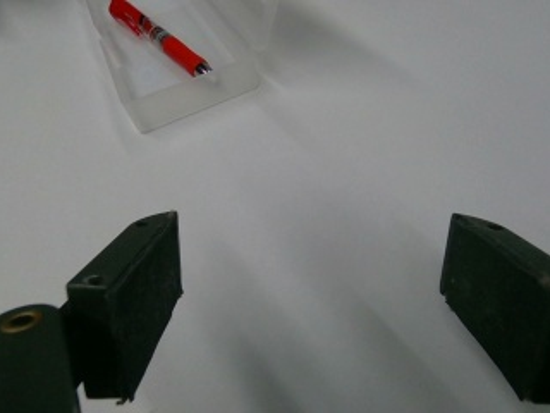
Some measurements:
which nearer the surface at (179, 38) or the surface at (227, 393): the surface at (227, 393)
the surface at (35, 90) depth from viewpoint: 9.0 inches
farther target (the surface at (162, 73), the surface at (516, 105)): the surface at (162, 73)
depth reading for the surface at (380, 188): 6.0 inches
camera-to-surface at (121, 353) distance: 2.6 inches
